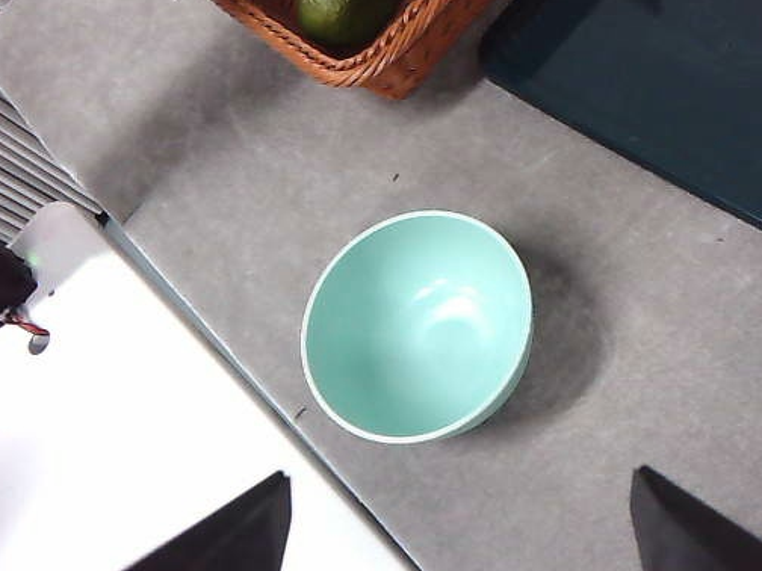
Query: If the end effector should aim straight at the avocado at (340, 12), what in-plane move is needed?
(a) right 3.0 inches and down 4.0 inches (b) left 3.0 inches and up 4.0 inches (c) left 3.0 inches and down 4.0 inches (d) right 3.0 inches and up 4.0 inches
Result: (b)
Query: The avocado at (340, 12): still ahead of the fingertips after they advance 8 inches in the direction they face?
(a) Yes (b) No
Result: (a)
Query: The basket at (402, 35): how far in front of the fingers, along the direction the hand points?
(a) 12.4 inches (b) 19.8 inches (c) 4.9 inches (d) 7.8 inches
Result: (a)
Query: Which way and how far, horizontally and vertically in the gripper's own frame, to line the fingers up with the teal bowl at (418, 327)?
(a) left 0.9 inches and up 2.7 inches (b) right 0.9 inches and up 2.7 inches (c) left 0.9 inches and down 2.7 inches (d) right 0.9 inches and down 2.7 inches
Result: (c)
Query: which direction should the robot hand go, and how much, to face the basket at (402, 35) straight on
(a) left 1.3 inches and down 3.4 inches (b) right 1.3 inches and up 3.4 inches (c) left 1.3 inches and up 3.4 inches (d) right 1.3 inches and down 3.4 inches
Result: (c)
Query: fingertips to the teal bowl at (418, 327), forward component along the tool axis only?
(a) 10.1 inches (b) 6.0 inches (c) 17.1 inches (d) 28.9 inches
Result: (a)
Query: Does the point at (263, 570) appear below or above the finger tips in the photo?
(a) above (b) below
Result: (b)
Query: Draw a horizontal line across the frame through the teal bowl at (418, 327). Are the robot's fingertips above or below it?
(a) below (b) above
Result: (a)
